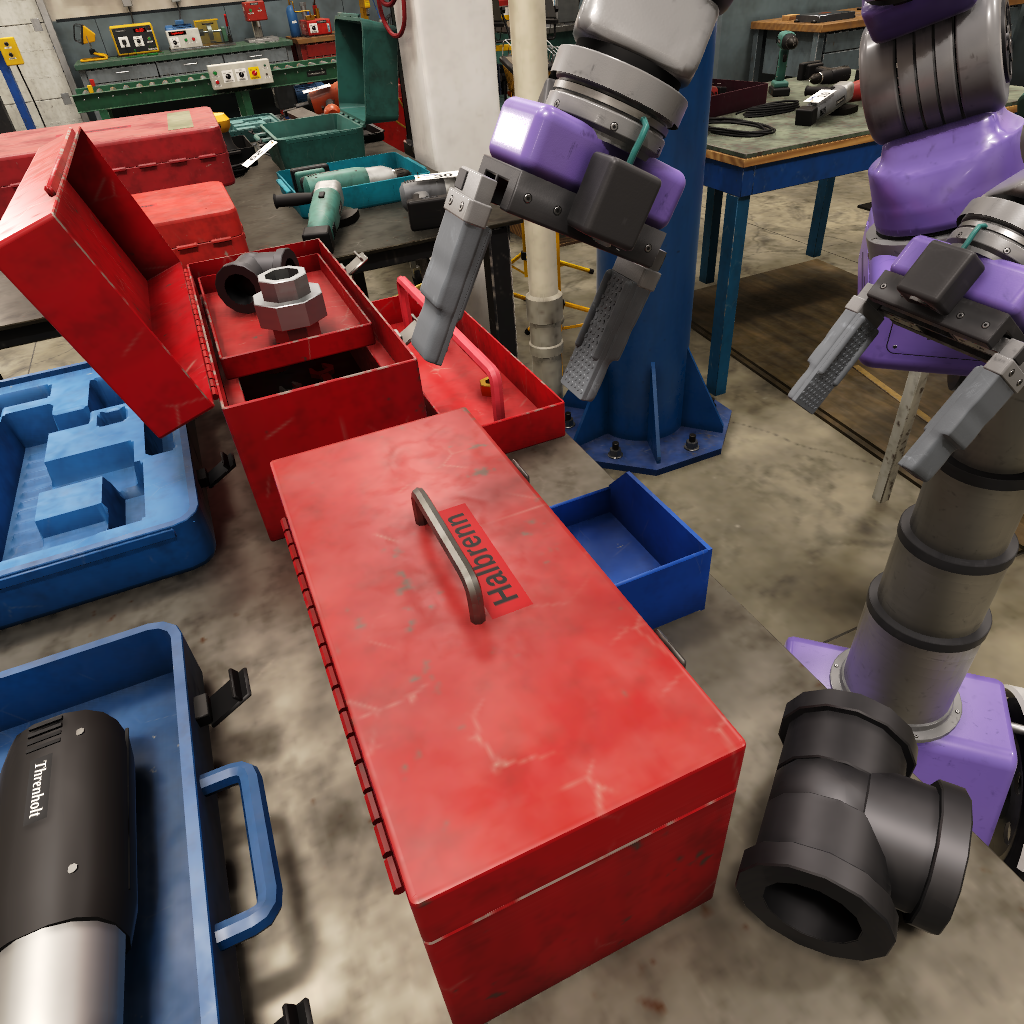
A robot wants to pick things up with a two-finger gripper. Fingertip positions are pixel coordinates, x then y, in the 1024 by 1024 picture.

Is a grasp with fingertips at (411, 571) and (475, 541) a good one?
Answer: Yes

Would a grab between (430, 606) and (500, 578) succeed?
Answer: Yes

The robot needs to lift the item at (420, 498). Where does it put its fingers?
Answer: [[425, 569], [469, 553]]

